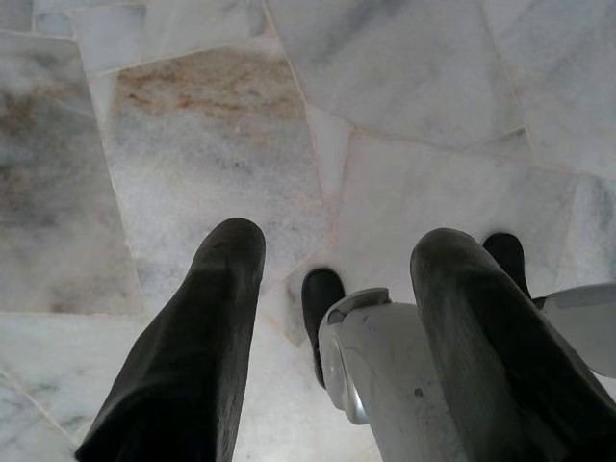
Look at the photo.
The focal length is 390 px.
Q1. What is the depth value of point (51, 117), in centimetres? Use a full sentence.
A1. Along the camera's viewing axis, point (51, 117) is 59.7 centimetres out.

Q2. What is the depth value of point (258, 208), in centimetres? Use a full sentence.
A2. Along the camera's viewing axis, point (258, 208) is 62.0 centimetres out.

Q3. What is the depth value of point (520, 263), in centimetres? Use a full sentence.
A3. Along the camera's viewing axis, point (520, 263) is 63.9 centimetres out.

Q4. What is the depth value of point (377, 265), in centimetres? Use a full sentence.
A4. Along the camera's viewing axis, point (377, 265) is 63.6 centimetres out.

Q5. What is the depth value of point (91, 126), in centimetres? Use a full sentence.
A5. Along the camera's viewing axis, point (91, 126) is 60.0 centimetres out.

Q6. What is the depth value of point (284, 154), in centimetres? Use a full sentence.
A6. Along the camera's viewing axis, point (284, 154) is 61.5 centimetres out.

